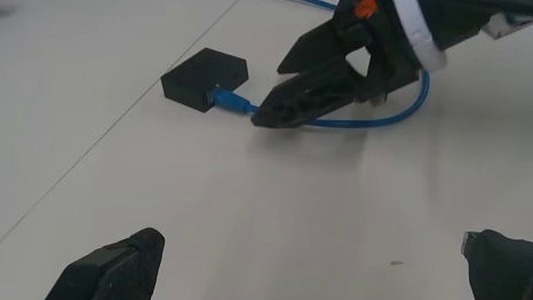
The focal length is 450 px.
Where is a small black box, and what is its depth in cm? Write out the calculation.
Position in the image: (211, 69)
Edges: (174, 100), (238, 57)
Apparent size = sqrt((238 - 174)^2 + (100 - 57)^2) = 77 px
Real size: about 6.3 cm
Depth = focal length * real size / apparent size = 450 * 6.3 / 77 = 36.8 cm
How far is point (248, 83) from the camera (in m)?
0.354
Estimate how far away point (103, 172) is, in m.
0.298
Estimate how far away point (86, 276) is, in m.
0.073
